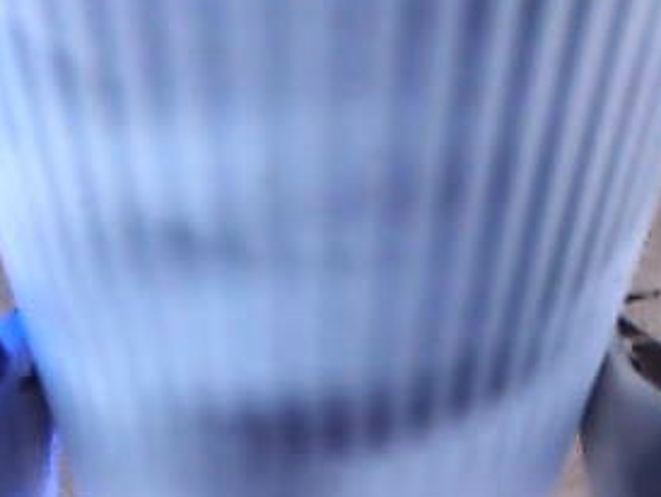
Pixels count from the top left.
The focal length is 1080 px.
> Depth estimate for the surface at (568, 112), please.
I'd estimate 7.6 centimetres.
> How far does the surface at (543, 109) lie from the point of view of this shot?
Approximately 7.4 centimetres.
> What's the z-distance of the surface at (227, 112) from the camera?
Somewhere near 7.1 centimetres.
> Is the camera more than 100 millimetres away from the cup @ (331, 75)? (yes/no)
no
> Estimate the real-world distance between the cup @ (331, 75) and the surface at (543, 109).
That's roughly 1.6 centimetres.
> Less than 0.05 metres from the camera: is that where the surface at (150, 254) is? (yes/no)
no
